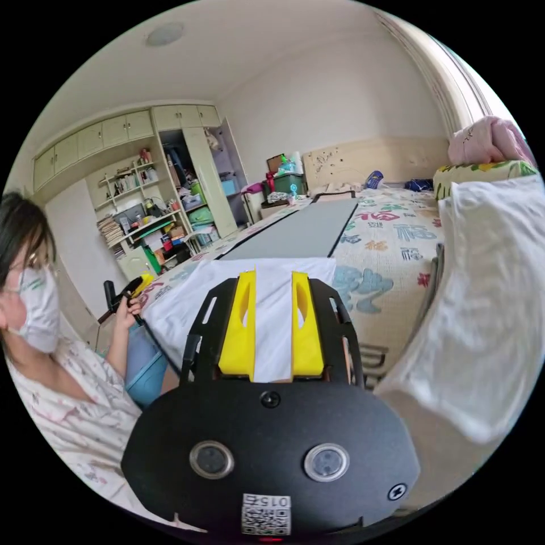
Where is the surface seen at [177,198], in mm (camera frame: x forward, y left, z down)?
(2794, 1974, -1667)

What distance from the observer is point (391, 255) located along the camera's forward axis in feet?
1.57

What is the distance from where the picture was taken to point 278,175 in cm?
272.3

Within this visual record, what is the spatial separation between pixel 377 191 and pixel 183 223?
11.970ft

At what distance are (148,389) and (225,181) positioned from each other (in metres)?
4.37

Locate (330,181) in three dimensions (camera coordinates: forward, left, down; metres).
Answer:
(2.568, -1.093, -1.788)

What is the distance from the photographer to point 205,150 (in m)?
2.93

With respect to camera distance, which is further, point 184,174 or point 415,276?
point 184,174

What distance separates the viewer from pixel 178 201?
111.17 inches

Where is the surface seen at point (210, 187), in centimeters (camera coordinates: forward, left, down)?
(329.6, 144.4, -213.5)

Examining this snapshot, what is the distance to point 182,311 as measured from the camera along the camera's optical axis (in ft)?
1.81

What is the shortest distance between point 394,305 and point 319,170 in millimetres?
3169

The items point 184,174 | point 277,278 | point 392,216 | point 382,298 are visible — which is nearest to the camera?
point 382,298

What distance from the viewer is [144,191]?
8.772ft

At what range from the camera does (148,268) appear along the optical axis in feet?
8.49

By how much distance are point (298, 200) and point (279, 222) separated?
1598 millimetres

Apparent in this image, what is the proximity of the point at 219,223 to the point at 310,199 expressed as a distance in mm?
2287

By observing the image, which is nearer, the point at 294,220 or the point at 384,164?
the point at 294,220

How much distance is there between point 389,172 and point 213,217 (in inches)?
146.95

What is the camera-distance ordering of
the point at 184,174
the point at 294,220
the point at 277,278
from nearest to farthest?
the point at 277,278, the point at 294,220, the point at 184,174

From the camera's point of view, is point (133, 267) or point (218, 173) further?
point (218, 173)

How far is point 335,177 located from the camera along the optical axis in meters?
2.47

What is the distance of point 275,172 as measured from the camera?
2.90m
